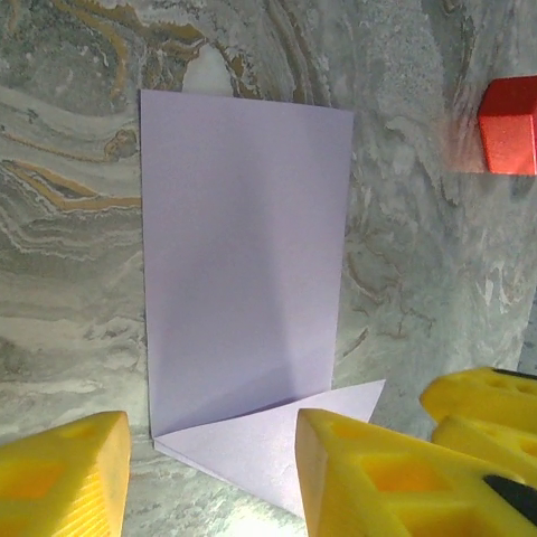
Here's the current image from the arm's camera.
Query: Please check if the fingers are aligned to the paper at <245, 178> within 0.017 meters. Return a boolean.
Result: False
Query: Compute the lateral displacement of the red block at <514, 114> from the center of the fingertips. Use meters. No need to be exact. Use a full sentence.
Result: The side offset from the fingertips to the red block at <514, 114> works out to 0.18 meters right.
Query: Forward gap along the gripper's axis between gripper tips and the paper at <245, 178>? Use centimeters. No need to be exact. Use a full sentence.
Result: Depth-wise, along the approach, the paper at <245, 178> lies in front of the fingers by 7 centimeters.
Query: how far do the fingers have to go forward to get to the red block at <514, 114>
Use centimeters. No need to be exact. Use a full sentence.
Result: Along the gripper's pointing direction, the red block at <514, 114> lies ahead of the fingertips by 21 centimeters.
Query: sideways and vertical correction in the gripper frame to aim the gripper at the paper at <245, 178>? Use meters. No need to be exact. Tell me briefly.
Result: Move 0.01 meters right and 0.04 meters up.
